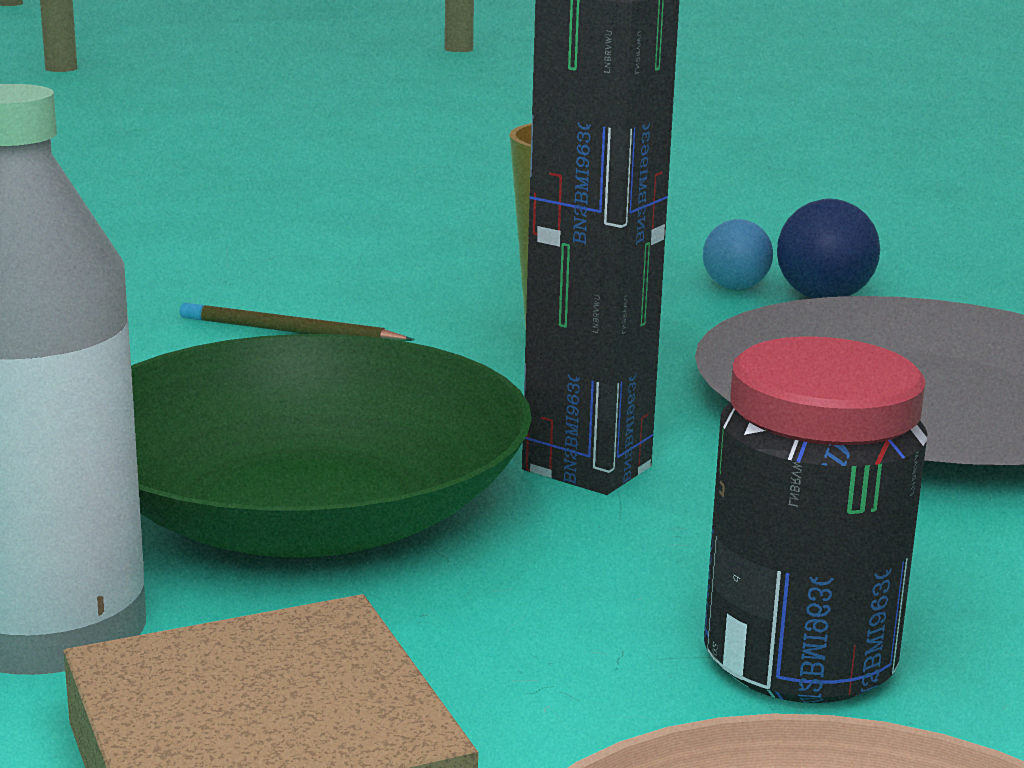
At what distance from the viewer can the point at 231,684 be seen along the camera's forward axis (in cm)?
50.3

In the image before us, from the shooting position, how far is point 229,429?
721mm

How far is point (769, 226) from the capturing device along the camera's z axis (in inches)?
42.65

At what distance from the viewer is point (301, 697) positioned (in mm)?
497

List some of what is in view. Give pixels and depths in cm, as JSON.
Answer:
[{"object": "ball", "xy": [828, 249], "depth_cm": 91.0}]

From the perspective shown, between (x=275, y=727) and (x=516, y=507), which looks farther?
(x=516, y=507)

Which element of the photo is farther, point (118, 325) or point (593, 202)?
point (593, 202)

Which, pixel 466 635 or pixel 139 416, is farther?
pixel 139 416

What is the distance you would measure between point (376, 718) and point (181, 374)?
27.4cm

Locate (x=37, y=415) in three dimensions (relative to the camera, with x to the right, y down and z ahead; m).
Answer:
(-0.148, 0.010, 0.525)

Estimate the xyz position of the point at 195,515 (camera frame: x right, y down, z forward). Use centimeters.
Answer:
(-11.1, 4.6, 59.0)

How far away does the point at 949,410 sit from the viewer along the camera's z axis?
785 mm

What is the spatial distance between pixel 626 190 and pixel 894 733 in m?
0.264

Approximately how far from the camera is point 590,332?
2.224 ft

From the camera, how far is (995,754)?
44.9 cm

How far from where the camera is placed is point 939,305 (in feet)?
2.911

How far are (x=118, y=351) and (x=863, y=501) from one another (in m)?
0.241

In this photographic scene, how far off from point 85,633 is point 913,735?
27.1 cm
